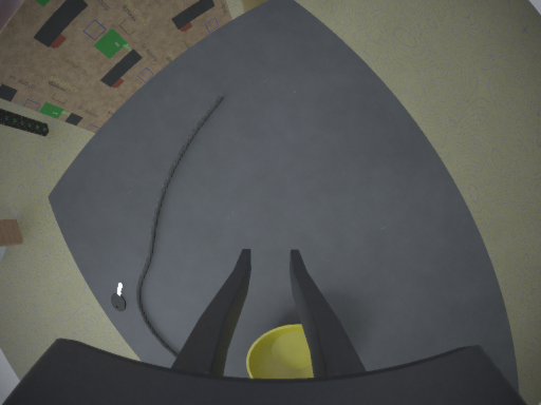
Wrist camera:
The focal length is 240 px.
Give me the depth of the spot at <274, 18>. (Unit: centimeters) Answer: 27.5 cm
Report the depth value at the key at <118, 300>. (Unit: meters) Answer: 0.284 m
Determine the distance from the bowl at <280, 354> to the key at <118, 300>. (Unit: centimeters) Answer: 23.9 cm
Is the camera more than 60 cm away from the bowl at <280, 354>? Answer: no
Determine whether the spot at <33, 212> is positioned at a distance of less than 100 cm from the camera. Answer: no
